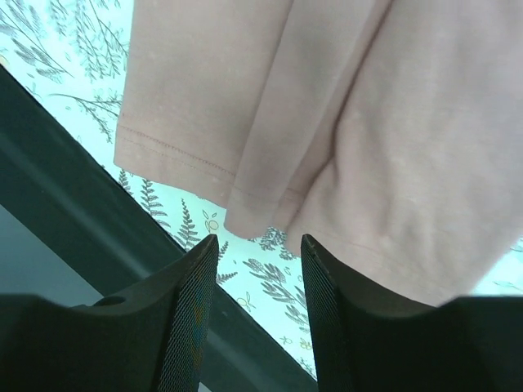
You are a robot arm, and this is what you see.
Align with the floral cloth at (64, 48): left or right? -> left
What's the camera's distance to the floral cloth? [cm] -> 19.2 centimetres
